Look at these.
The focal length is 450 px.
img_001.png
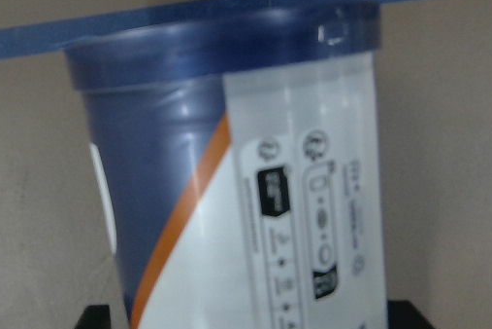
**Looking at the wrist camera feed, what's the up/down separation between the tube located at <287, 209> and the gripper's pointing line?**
You need 54 millimeters up.

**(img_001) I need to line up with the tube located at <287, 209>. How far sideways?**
4 millimeters to the right, approximately.

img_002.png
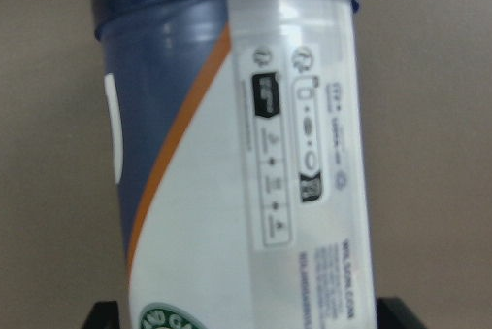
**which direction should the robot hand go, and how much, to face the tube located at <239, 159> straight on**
Move 5 millimeters to the left and 62 millimeters up.

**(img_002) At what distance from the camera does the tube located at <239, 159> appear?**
Its depth is about 100 millimeters.

